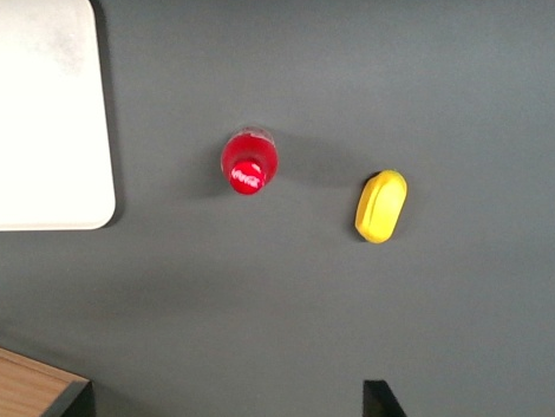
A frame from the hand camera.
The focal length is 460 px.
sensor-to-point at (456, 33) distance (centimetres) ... 49.7
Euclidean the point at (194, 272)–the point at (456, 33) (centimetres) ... 39.4
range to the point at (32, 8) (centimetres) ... 46.9
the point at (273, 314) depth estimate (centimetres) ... 56.9
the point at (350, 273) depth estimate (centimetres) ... 55.9
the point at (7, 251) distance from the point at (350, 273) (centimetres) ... 42.0
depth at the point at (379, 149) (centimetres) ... 52.3
